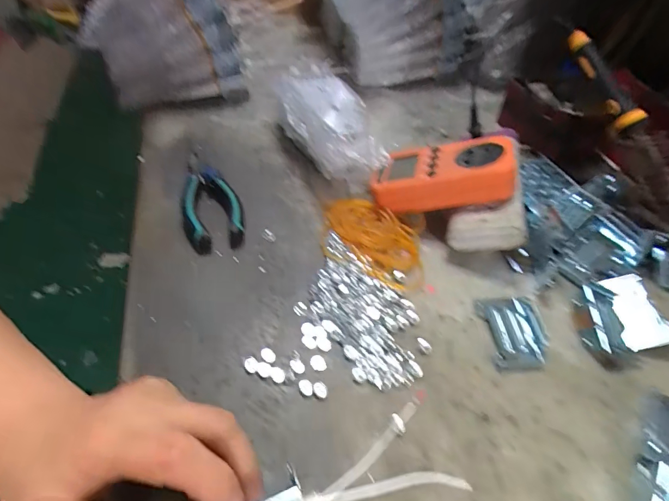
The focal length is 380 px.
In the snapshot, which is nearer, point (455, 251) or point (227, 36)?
point (455, 251)

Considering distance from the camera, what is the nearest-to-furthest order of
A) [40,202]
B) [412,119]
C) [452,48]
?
[412,119] < [452,48] < [40,202]

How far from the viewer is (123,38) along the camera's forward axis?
1.420ft

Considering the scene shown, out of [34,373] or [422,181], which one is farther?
[422,181]

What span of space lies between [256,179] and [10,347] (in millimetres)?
244

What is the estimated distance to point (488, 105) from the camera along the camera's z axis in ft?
1.770

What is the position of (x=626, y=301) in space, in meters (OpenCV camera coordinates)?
(0.251, 0.044, 0.330)

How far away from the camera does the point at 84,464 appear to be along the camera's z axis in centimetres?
16.8

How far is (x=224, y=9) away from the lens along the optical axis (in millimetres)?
429

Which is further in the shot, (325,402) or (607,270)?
(607,270)

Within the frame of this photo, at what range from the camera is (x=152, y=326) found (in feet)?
0.954

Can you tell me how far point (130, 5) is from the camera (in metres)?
0.407

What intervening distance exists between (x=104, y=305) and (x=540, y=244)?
1.255 metres

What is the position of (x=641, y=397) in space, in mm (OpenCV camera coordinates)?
(228, 109, 285)

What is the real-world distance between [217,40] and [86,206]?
119.3 cm

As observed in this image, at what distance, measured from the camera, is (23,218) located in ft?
4.358

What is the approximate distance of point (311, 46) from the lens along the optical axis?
0.613m

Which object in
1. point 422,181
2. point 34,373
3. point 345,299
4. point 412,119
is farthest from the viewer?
point 412,119

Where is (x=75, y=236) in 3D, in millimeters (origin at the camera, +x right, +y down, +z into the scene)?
(-877, -47, 1301)

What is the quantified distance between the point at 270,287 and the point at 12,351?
0.176 meters

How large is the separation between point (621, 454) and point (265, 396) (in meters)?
0.242

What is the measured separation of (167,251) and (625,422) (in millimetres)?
382

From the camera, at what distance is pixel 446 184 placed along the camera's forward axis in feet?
1.111
